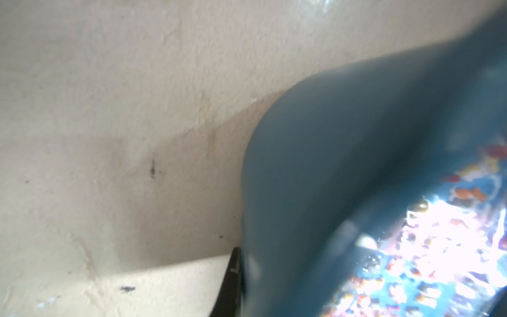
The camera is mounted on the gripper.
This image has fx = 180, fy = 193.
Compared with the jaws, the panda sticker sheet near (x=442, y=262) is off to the right.
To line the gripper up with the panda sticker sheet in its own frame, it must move 2 cm down.
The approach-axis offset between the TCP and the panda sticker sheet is 1 cm.
